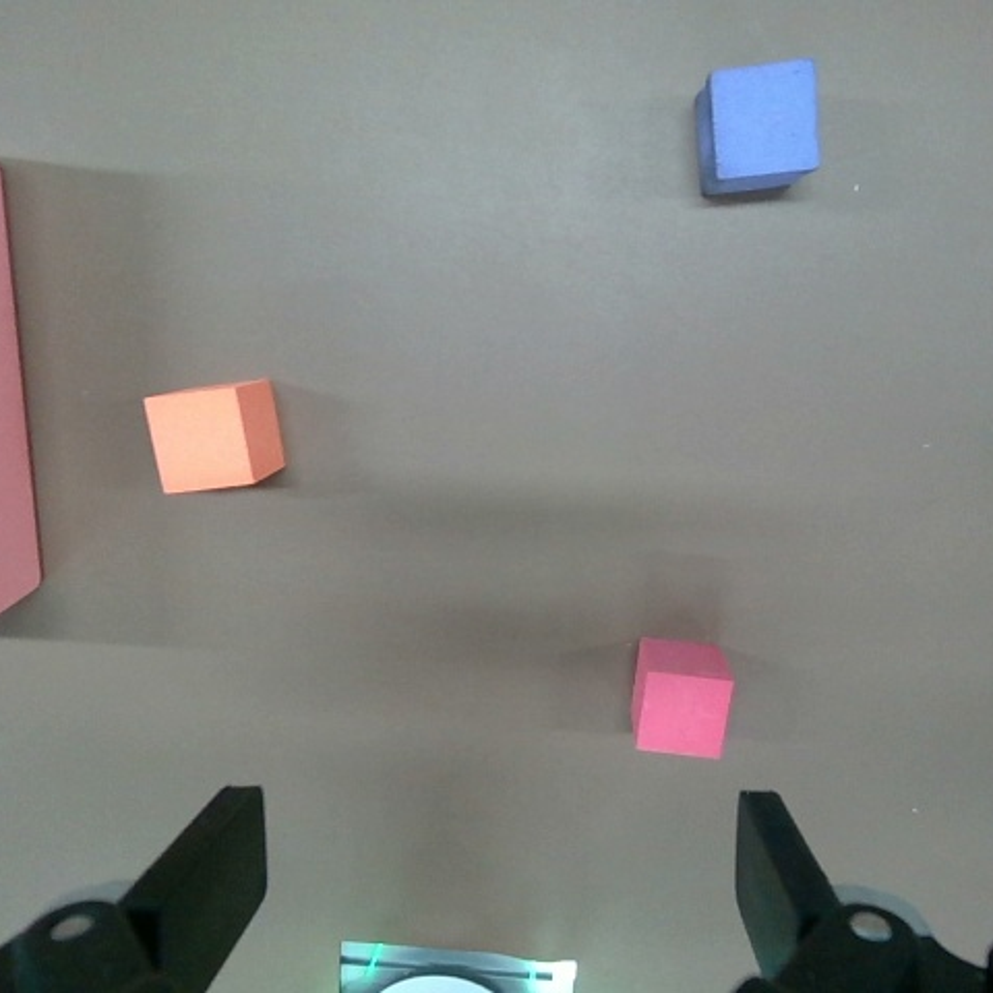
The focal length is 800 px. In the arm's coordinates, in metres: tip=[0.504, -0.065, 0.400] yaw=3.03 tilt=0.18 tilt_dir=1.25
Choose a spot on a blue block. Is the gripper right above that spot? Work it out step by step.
Blue block: at (758, 112)
Going straight down, the gripper lands at: (561, 442)
Gap right in the image ≈ 0.116 m
Gap up in the image ≈ 0.197 m
Image right, in the arm's axes = (cos(yaw), sin(yaw)) = (cos(3.03), sin(3.03)) = (-0.994, 0.111)
Image up, in the arm's axes = (-sin(yaw), cos(yaw)) = (-0.111, -0.994)
Move = gap right × image right + gap up × image up = 0.116 × (-0.994, 0.111) + 0.197 × (-0.111, -0.994) = (-0.137, -0.183) m
Target = tip + move = (0.504, -0.065) + (-0.137, -0.183) = (0.367, -0.248) m
Distance to move = √((-0.137)² + (-0.183)²) = 0.229 m
Lined up (within 0.02 m)? 0.229 ≥ 0.02, so no
